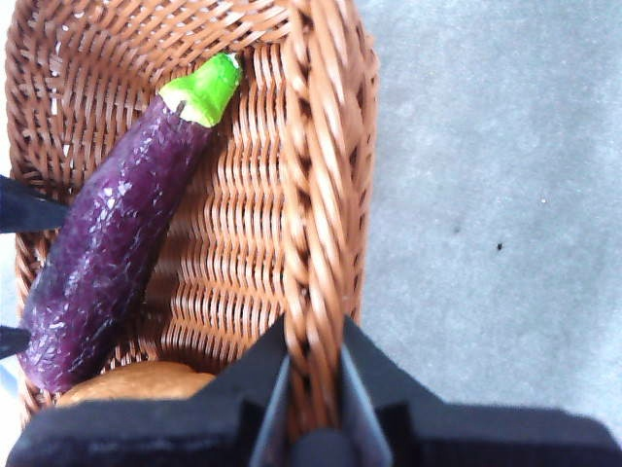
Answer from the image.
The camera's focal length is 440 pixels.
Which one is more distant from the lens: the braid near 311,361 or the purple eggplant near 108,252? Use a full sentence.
Of the braid near 311,361 and the purple eggplant near 108,252, the one sitting further away is the purple eggplant.
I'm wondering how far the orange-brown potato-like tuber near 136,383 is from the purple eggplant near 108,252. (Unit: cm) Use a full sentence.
The distance from the purple eggplant near 108,252 to the orange-brown potato-like tuber near 136,383 is 5.5 cm.
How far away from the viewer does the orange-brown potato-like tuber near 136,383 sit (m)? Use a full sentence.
The range from the camera to the orange-brown potato-like tuber near 136,383 is 0.173 m.
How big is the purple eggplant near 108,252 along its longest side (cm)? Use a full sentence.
The longest side of the purple eggplant near 108,252 is approximately 15.2 cm.
